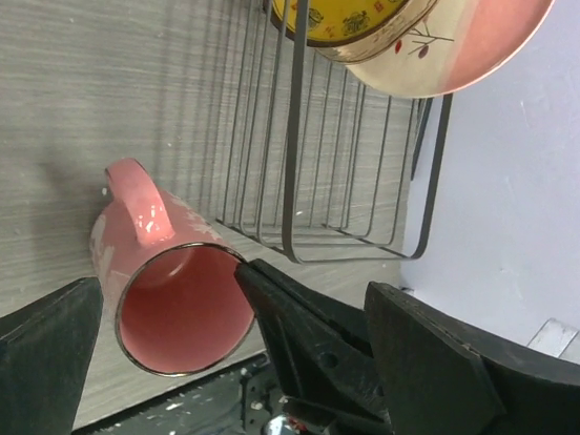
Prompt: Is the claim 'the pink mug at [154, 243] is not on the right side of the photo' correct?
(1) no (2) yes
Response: 2

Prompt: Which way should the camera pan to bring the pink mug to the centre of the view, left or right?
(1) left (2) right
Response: 1

